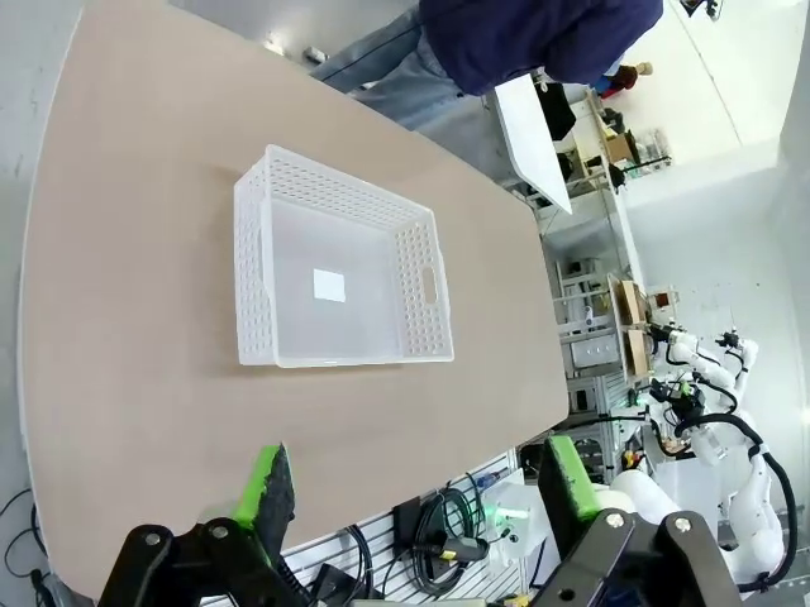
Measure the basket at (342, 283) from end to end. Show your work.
True size ≈ 22.2 cm
Edges: (338, 172), (345, 364)
Size in pixels = √((345 − 338)² + (364 − 172)²) = 192 px
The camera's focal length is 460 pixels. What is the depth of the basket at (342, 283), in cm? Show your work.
Distance from the camera = focal length × true size ÷ size in pixels = 460 × 22.2 ÷ 192 = 53.2 cm
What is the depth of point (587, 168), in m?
3.76
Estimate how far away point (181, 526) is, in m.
0.33
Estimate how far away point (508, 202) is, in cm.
108.6
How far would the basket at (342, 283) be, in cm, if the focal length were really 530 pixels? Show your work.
Distance from the camera = focal length × true size ÷ size in pixels = 530 × 22.2 ÷ 192 = 61.3 cm
